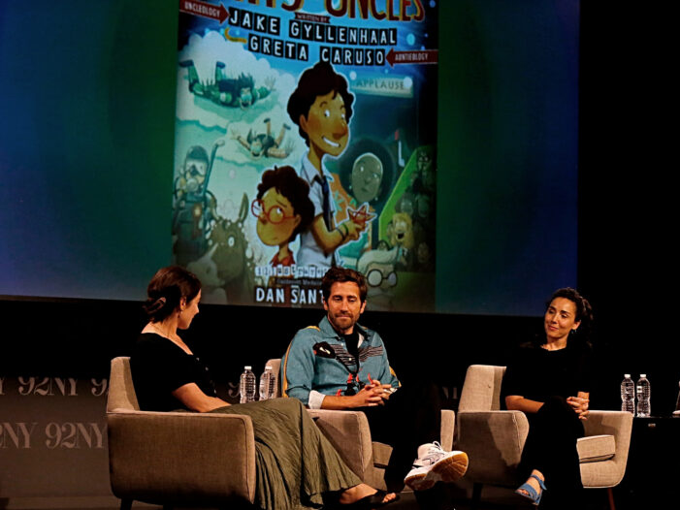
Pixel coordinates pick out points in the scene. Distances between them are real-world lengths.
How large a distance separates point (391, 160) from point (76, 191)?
1.81 m

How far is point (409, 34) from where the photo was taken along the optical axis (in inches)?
259

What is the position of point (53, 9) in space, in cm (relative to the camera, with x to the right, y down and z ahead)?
(-148, -128, 579)

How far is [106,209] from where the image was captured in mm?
5858

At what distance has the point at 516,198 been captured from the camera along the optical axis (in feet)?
22.4

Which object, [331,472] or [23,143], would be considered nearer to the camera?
[331,472]

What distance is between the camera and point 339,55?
641cm

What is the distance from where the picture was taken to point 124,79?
5934mm

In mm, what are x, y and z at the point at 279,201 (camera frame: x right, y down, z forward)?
(-339, -304, 6243)

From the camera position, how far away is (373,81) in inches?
255

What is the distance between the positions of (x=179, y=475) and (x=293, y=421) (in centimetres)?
41

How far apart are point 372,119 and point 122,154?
1.47 meters

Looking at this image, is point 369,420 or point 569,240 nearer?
point 369,420

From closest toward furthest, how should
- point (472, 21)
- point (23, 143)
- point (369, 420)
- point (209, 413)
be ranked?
point (209, 413) < point (369, 420) < point (23, 143) < point (472, 21)

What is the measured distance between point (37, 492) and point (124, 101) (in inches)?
82.2

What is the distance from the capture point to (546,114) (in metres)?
6.96

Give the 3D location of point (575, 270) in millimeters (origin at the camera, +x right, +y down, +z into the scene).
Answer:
(1498, 102, 6935)

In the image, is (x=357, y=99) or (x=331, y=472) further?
(x=357, y=99)

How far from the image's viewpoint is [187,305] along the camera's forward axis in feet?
13.0

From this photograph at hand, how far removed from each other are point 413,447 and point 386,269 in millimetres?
2374

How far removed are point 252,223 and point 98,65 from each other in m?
1.18

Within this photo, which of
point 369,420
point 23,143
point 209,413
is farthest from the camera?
point 23,143

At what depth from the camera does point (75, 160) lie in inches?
228
